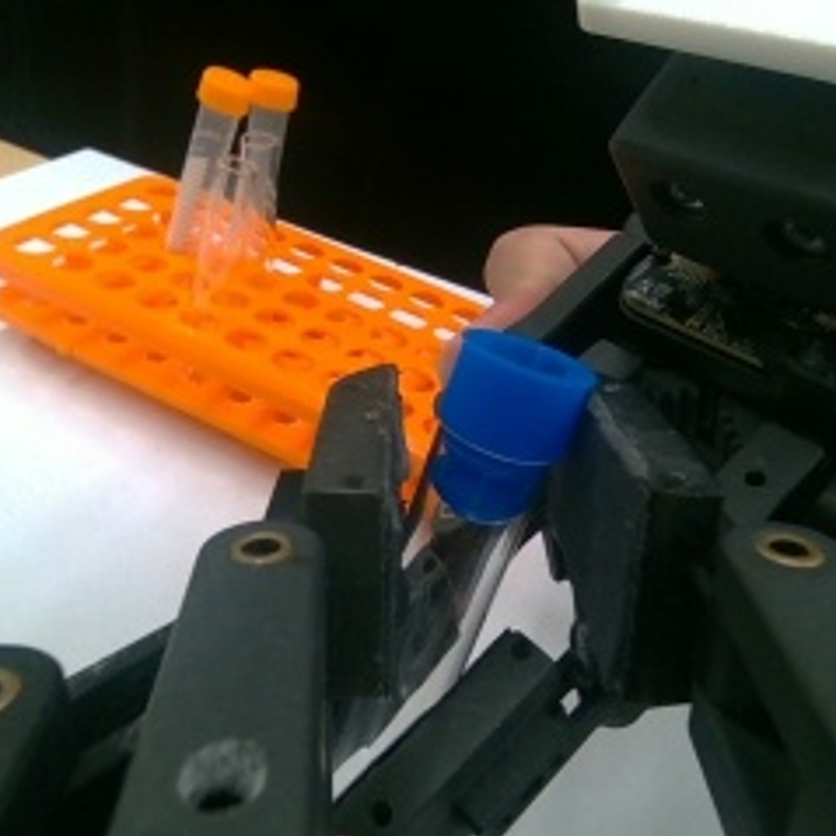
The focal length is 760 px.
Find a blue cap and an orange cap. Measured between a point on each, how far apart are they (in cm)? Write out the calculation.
Blue cap: at (515, 397), depth ≈ 8.7 cm
Orange cap: at (222, 85), depth ≈ 30.6 cm
Gap across the image ≈ 15.7 cm
Depth gap = 30.6 − 8.7 = 21.9 cm
Straight-line distance = √(gap across the image² + depth gap²) = √(15.7² + 21.9²) = 26.9 cm
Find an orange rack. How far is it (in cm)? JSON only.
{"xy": [320, 313], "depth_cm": 33.8}
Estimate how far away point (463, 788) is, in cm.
10.1
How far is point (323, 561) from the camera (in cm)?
6.8
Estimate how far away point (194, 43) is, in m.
1.150
